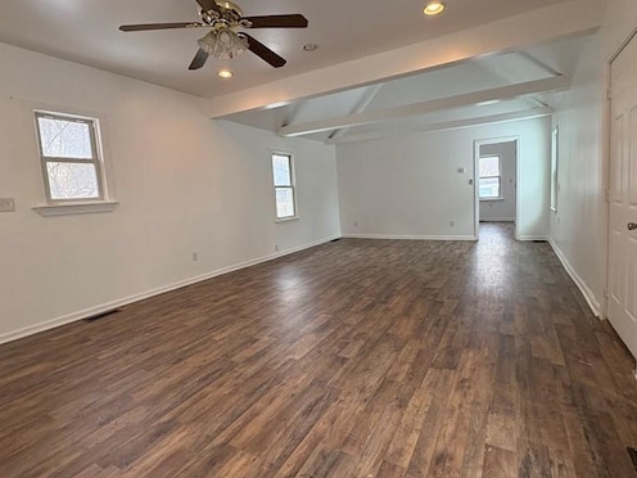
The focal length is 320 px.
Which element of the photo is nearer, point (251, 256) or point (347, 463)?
point (347, 463)

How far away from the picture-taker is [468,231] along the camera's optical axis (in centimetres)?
687

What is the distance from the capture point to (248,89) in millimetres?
4413

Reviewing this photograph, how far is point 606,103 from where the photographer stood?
2.39 m

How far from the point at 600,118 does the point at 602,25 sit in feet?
2.39

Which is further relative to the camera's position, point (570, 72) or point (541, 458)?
point (570, 72)

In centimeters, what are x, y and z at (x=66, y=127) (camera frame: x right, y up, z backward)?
(-266, 118, -339)

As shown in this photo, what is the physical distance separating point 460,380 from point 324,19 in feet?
9.72

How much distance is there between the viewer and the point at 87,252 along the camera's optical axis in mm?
3592

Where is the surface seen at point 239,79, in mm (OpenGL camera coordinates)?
(-1004, 2053, -4014)

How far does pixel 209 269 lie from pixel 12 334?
7.51ft

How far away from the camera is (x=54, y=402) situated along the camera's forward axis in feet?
6.86

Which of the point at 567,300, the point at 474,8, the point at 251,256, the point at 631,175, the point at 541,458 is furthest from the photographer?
the point at 251,256

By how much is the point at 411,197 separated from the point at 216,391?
6.25 metres

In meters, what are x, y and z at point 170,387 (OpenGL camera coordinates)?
(-0.95, -0.95, -2.15)

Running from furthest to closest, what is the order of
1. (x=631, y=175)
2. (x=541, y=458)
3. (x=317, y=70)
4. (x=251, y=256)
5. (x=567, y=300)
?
(x=251, y=256) → (x=317, y=70) → (x=567, y=300) → (x=631, y=175) → (x=541, y=458)

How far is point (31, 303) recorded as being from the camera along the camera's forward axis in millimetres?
3190

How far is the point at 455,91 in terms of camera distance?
19.2ft

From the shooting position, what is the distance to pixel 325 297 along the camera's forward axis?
12.2 feet

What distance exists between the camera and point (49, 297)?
130 inches

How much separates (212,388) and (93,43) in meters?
3.22

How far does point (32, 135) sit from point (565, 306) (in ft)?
17.5

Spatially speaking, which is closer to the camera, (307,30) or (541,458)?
(541,458)
